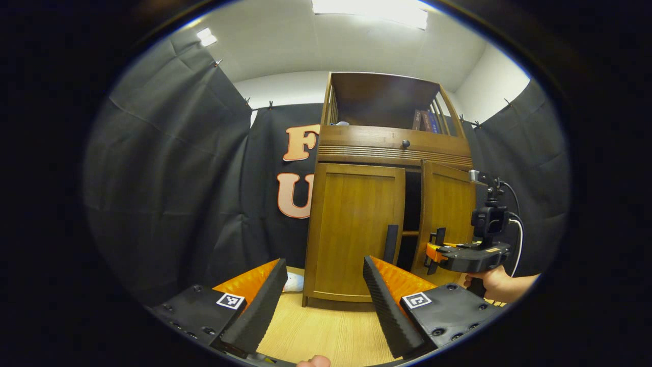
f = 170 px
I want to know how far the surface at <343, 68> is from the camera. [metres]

1.888

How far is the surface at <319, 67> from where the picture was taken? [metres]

1.901

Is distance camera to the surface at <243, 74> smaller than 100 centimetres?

No

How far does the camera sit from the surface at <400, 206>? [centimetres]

45.2

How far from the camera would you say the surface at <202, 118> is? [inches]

23.6

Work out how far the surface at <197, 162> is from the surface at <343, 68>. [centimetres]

248.4

